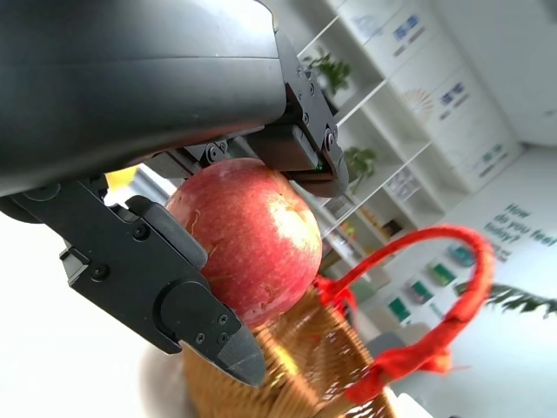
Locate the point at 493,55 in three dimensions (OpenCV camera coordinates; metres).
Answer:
(1.764, -1.294, 2.871)

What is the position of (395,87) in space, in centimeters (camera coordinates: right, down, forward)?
(105.5, -114.4, 322.9)

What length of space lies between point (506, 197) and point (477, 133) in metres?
0.689

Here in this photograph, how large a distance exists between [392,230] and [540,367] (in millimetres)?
2055

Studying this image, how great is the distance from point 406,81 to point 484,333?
2272 mm

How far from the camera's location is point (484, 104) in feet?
10.929

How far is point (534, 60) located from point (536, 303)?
198.4 cm

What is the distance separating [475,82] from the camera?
3256mm

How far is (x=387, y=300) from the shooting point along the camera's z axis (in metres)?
3.520

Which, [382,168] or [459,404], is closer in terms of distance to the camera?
[459,404]

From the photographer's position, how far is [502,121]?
339.3 cm

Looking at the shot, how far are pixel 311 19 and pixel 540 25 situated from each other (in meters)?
1.768

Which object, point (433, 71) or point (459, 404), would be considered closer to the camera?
point (459, 404)

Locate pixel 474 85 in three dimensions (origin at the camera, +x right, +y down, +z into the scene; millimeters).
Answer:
(1829, -1179, 3266)

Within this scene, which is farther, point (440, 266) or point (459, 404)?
point (440, 266)

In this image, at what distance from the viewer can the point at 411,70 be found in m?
3.207

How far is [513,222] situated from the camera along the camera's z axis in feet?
9.846

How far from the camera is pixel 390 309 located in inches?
134.07

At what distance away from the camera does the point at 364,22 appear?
3.048m

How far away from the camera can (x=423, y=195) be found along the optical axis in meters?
3.825

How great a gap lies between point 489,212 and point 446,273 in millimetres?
749
